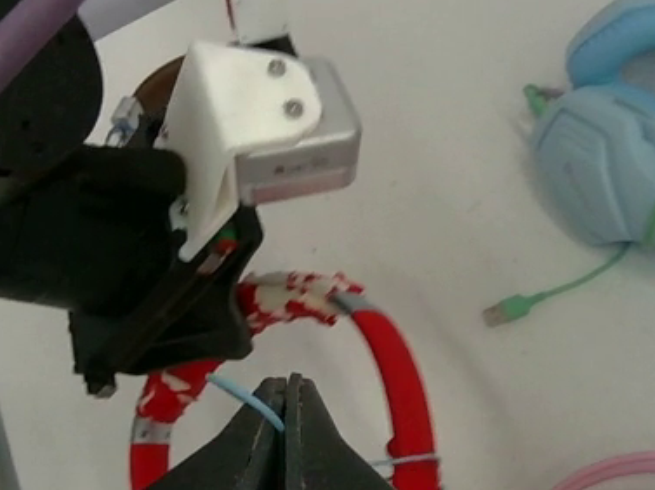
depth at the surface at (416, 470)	25 centimeters
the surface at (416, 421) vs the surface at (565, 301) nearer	the surface at (416, 421)
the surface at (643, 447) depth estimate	40 centimeters
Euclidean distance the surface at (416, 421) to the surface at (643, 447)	22 centimeters
